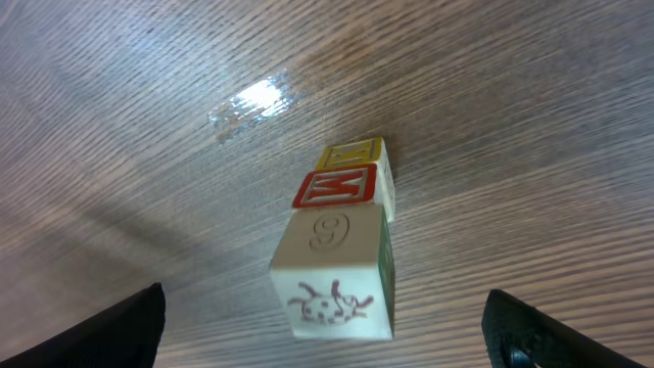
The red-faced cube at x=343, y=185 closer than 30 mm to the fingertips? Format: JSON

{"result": false}

